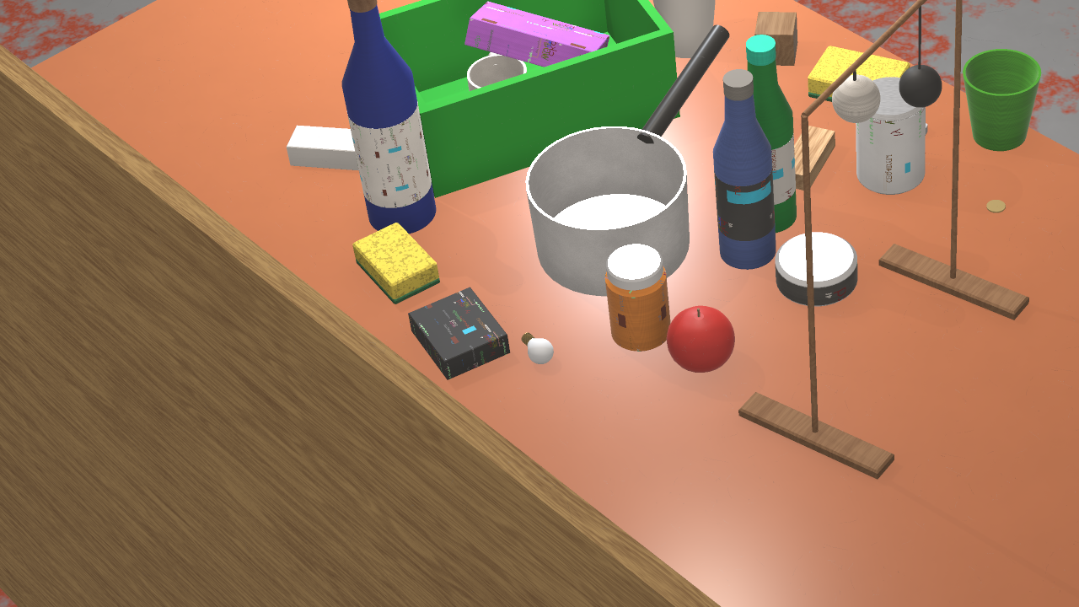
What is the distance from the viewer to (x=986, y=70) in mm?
2563

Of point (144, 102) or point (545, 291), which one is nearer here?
point (545, 291)

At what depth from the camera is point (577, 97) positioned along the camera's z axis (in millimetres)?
2588

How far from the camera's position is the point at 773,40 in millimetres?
2366

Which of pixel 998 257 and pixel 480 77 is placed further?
pixel 480 77

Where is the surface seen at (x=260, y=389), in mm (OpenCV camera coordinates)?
(-223, 69, 1856)

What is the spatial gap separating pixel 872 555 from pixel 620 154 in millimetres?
589

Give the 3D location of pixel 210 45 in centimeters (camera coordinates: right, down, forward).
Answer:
(-40.5, -31.7, 286.2)

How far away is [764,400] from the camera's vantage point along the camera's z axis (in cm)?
230.0

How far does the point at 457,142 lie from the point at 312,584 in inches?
27.59

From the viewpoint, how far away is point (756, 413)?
2.288 metres

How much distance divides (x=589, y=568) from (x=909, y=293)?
96.6cm

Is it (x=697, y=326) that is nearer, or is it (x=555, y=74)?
(x=697, y=326)

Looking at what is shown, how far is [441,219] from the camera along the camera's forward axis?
2573 millimetres

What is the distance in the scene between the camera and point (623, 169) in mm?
2543

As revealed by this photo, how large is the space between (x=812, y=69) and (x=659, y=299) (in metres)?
0.489

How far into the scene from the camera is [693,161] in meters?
2.602
